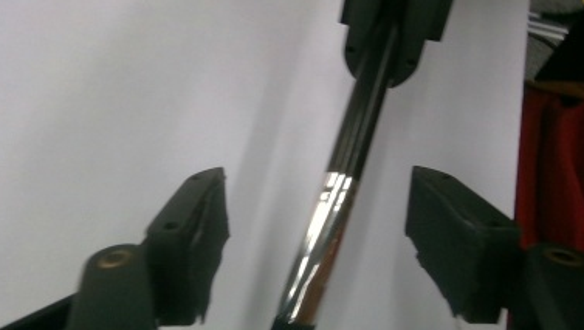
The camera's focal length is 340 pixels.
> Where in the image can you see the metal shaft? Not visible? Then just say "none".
(352, 140)
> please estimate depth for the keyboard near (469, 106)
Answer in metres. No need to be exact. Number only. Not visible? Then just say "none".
none
